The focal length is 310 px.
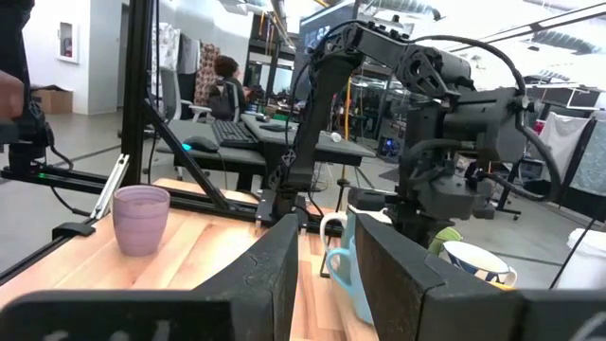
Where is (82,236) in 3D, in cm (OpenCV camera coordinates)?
(-37.8, 11.2, 52.6)

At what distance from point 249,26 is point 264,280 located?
577.7cm

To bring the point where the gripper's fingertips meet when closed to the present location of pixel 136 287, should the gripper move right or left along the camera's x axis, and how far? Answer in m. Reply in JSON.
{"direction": "left", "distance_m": 0.249}

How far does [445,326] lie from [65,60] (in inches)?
218.79

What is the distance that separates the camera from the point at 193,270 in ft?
1.665

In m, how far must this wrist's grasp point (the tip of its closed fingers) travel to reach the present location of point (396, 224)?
0.310

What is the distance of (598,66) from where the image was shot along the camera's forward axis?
4451 millimetres

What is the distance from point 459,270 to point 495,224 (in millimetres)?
4229

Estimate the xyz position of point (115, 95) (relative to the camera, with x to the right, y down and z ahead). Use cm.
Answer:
(-299.5, -124.1, 491.7)

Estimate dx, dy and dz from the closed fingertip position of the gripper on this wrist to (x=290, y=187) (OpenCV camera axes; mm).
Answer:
(-36, 17, 612)

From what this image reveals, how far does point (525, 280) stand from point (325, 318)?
8.684 ft

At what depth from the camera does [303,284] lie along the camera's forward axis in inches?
21.05

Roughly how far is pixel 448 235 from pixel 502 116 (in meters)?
0.223

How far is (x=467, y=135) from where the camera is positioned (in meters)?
0.339

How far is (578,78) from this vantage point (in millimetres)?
4633

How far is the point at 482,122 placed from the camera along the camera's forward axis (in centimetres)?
32.5

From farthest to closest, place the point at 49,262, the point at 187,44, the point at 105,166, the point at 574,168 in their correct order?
the point at 187,44 > the point at 574,168 > the point at 105,166 > the point at 49,262

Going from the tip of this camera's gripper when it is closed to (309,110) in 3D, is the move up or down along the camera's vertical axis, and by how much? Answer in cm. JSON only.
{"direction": "up", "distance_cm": 14.6}

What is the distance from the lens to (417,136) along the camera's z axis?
387 mm

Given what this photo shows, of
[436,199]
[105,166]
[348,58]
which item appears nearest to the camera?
[436,199]

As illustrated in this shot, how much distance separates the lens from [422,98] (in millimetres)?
403

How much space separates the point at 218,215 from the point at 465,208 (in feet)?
1.755

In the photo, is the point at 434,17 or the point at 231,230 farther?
the point at 434,17

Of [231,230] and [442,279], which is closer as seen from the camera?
[442,279]

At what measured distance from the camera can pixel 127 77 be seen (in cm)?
62.9

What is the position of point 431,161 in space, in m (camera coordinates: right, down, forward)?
(0.161, -0.013, 0.378)

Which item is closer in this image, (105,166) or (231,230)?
(231,230)
